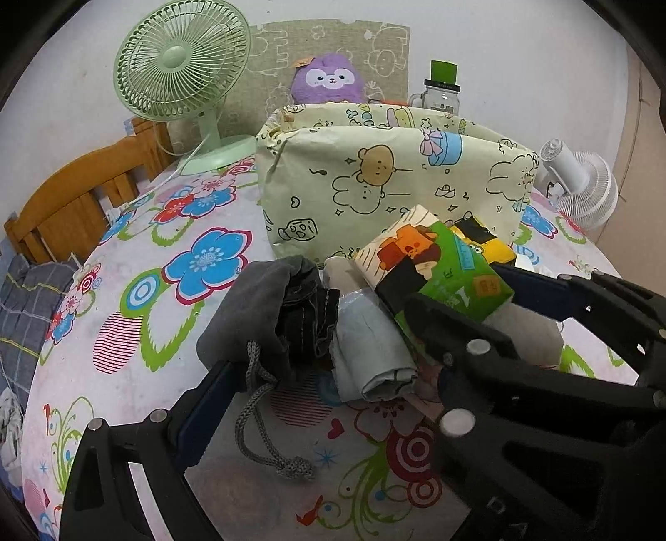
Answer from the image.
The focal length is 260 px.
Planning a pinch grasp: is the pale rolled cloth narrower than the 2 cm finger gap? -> No
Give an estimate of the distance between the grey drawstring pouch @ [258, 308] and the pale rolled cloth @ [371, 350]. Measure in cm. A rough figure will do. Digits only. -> 5
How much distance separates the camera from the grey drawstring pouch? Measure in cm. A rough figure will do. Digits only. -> 11
